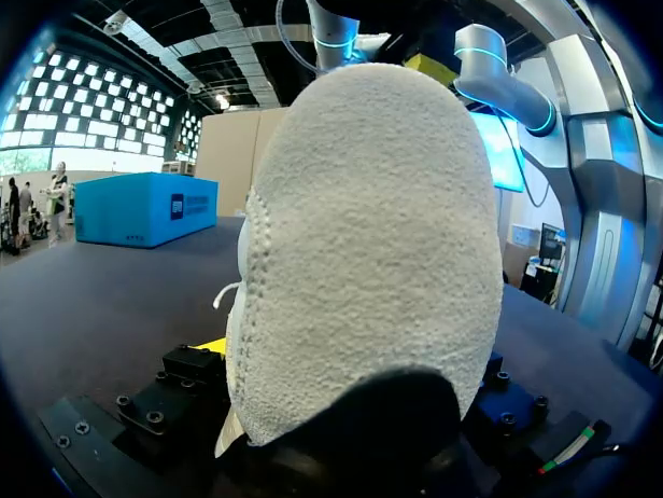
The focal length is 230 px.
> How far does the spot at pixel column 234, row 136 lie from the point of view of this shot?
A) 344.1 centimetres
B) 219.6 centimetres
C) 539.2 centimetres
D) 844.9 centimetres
B
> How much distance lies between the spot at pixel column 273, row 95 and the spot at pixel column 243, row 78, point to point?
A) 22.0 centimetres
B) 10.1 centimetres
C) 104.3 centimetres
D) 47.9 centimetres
C
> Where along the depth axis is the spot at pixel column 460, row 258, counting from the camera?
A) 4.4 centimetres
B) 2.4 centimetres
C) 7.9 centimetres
A
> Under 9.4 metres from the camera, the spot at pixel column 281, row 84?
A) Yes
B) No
A
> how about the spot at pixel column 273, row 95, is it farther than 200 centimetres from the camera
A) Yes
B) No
A
